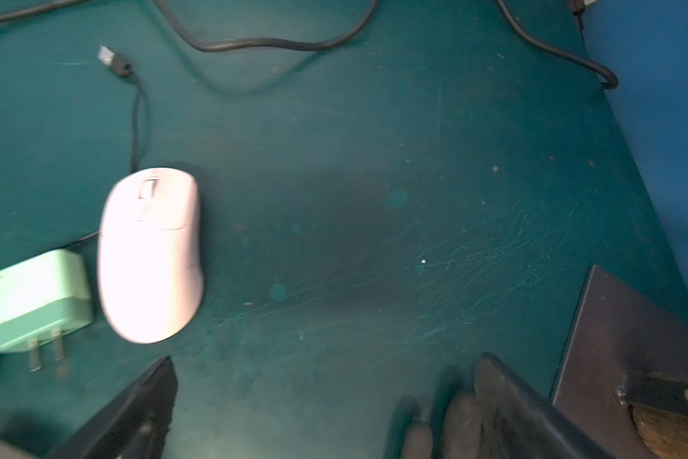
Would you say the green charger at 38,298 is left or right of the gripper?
left

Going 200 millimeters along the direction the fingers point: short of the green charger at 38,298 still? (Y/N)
N

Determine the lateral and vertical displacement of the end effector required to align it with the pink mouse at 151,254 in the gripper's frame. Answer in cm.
11.4 centimeters to the left, 2.7 centimeters down

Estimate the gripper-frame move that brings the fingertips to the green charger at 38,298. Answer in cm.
17.8 centimeters to the left, 4.4 centimeters down, 8.1 centimeters forward

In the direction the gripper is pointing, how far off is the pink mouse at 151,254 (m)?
0.101 meters

